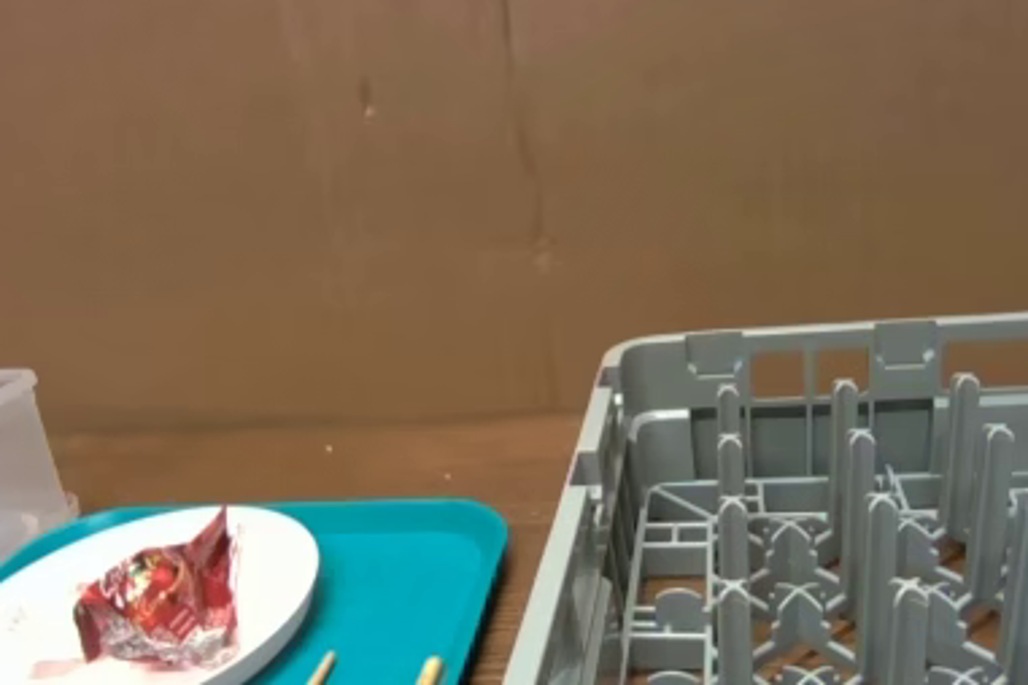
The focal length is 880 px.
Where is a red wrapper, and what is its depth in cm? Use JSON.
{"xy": [157, 610], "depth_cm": 40.0}
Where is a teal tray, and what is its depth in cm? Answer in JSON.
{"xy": [408, 551], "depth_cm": 49.2}
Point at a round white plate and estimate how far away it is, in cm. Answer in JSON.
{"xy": [12, 637], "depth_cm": 44.7}
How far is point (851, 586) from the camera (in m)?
0.380
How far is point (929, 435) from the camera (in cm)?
45.1
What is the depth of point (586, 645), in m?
0.303
